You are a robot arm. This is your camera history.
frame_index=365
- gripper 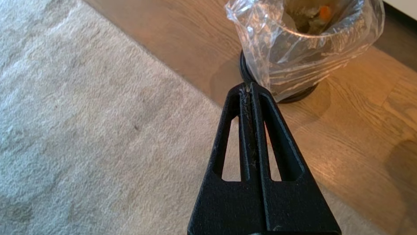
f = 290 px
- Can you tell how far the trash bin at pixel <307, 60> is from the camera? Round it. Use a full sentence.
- Measured from the camera, the trash bin at pixel <307, 60> is 0.50 metres away.
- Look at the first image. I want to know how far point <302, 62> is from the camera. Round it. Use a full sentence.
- Measured from the camera, point <302, 62> is 0.51 metres away.
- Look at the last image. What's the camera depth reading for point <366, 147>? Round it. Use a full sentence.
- The distance from the camera to point <366, 147> is 0.73 metres.
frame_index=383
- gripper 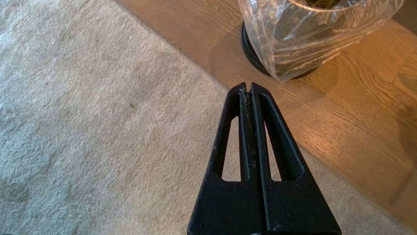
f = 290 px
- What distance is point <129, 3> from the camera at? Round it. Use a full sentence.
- The scene depth at point <129, 3> is 0.80 metres.
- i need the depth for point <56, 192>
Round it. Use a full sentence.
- From where the picture was taken, point <56, 192> is about 0.71 metres away.
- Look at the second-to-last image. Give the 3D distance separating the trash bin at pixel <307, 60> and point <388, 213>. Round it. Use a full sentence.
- In the real scene, the trash bin at pixel <307, 60> and point <388, 213> are separated by 0.46 metres, point to point.
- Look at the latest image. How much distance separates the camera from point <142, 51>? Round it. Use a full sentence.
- The camera sees point <142, 51> at a depth of 0.77 metres.
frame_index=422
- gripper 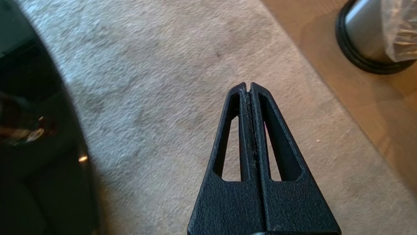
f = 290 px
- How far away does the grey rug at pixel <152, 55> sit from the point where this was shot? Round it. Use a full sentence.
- The depth of the grey rug at pixel <152, 55> is 0.76 metres.
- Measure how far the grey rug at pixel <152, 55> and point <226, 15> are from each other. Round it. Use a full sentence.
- The distance of the grey rug at pixel <152, 55> from point <226, 15> is about 0.22 metres.
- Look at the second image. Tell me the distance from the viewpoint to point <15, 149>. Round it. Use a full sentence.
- The picture puts point <15, 149> at a depth of 0.74 metres.
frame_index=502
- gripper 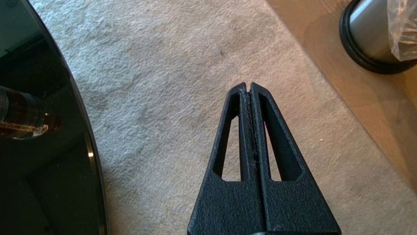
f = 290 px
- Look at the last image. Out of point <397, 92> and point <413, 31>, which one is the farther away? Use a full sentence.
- From the camera's viewpoint, the farther of point <397, 92> and point <413, 31> is point <397, 92>.
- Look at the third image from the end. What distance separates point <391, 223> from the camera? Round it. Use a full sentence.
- Along the camera's viewing axis, point <391, 223> is 0.66 metres out.
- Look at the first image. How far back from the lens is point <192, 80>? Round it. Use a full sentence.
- In camera coordinates, point <192, 80> has a depth of 0.82 metres.
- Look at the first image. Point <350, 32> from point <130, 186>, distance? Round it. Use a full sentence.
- The 3D distance between point <350, 32> and point <130, 186> comes to 0.60 metres.
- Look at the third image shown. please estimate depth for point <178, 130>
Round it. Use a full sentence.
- From the lens, point <178, 130> is about 0.72 metres away.
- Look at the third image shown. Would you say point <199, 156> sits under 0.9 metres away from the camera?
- yes
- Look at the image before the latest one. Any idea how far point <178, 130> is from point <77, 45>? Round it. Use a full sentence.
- Going straight from point <178, 130> to point <77, 45> covers 0.36 metres.
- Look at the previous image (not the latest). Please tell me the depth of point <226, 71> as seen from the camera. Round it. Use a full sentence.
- The distance between the lens and point <226, 71> is 0.74 metres.
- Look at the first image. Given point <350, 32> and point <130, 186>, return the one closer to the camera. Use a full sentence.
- Of point <130, 186> and point <350, 32>, the one nearer the lens is point <350, 32>.
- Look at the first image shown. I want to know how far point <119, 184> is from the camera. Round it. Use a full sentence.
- The picture puts point <119, 184> at a depth of 0.74 metres.
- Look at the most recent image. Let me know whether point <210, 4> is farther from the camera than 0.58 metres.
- yes
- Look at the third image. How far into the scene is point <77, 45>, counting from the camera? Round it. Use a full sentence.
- In camera coordinates, point <77, 45> has a depth of 0.77 metres.
